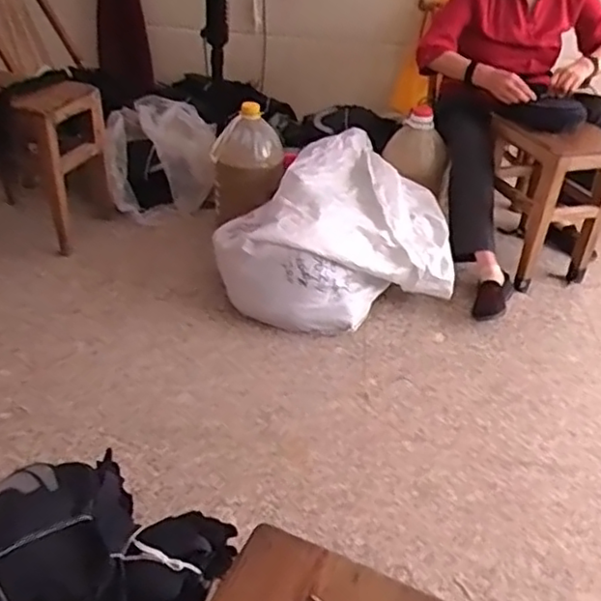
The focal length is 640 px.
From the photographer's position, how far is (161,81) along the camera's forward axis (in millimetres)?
2164

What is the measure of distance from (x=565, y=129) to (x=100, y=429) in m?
1.244

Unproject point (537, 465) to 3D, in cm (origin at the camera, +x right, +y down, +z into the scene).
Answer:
(46.2, 32.1, 124.9)

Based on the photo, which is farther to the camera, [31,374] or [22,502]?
[31,374]

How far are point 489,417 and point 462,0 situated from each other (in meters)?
1.118

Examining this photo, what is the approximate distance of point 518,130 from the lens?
5.225 ft

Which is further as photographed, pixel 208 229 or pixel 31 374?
pixel 208 229

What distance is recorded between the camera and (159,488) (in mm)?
1165

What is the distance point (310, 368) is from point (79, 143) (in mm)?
809

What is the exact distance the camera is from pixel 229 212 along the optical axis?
1.776 meters

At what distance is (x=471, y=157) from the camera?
1.776 m

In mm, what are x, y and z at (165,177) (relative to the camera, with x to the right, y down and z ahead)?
(-377, -345, 1795)

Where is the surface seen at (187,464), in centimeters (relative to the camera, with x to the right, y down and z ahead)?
(-21.4, 31.1, 122.0)

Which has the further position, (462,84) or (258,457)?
(462,84)

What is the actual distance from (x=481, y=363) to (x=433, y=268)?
25.0cm

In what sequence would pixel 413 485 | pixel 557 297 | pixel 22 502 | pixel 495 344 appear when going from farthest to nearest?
pixel 557 297, pixel 495 344, pixel 413 485, pixel 22 502

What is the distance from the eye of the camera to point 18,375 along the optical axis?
53.80 inches

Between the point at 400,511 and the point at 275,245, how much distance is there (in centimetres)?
62.1

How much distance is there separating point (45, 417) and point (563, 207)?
1.383 m

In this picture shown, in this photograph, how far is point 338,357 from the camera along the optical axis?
146.5cm

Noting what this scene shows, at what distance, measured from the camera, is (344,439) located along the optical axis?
4.187 feet

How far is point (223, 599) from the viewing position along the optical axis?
0.573 m

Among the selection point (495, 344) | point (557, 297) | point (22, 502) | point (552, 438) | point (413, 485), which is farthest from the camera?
point (557, 297)
